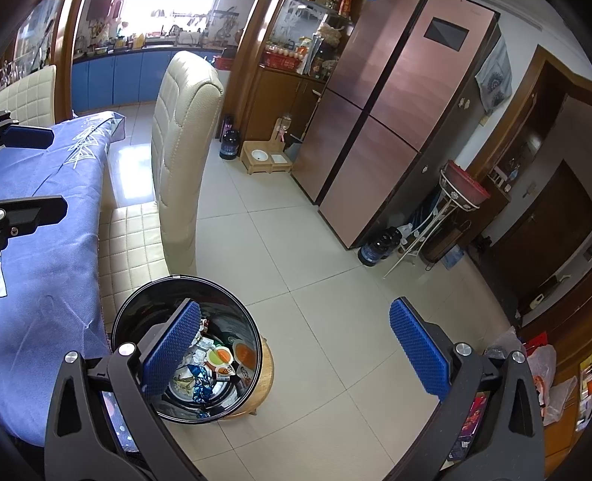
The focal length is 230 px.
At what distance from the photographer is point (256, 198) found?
1.523m

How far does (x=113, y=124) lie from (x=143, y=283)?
45.8 cm

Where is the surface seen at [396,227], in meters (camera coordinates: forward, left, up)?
(1.582, -0.735, 0.094)

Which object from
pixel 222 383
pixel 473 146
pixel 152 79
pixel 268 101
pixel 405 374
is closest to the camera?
pixel 222 383

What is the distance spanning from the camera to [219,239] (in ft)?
3.967

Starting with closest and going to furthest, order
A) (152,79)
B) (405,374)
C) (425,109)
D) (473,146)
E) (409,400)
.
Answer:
(425,109) < (409,400) < (405,374) < (473,146) < (152,79)

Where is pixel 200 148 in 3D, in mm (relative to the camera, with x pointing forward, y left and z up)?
(255, 119, 114)

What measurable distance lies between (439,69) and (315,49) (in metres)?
1.005

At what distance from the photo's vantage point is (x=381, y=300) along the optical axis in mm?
1312

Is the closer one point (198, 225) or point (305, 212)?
point (198, 225)

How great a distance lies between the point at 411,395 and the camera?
93.4 cm

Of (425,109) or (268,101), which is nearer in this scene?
(425,109)

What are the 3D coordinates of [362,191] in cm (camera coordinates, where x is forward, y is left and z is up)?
(127.8, -38.3, 28.1)

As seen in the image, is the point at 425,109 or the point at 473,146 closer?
the point at 425,109

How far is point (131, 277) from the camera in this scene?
49.0 centimetres

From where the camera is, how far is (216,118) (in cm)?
23.9

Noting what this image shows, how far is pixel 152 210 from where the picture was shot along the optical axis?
64.7 centimetres

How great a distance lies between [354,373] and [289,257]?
716 mm

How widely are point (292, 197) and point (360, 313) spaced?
92.6cm

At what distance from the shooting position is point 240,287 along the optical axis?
107.6 cm

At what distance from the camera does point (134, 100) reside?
77.40 inches

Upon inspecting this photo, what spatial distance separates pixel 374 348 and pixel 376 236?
707 millimetres

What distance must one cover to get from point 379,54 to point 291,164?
3.617 feet
